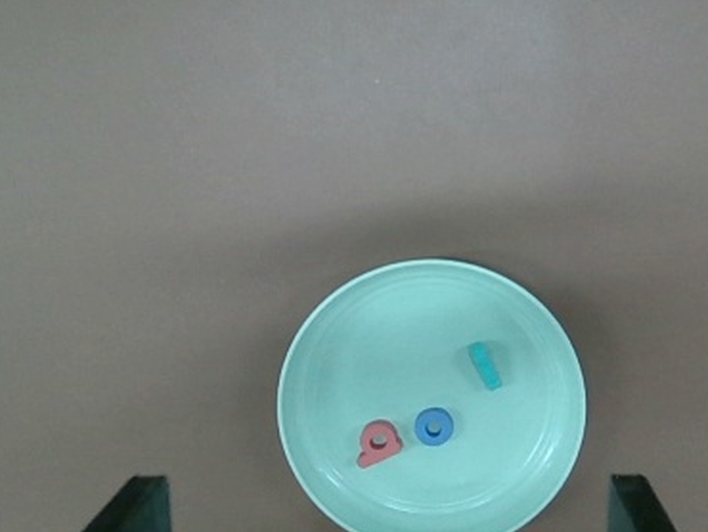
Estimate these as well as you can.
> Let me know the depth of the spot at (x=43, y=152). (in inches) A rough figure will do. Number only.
20
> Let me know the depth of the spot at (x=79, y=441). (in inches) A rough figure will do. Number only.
21
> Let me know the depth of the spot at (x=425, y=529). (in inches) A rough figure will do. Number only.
20
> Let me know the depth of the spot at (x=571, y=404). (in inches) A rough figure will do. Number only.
19
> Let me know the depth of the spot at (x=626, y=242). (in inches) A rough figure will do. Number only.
19
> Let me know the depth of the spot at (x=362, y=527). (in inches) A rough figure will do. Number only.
20
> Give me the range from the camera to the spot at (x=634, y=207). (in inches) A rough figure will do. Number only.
18
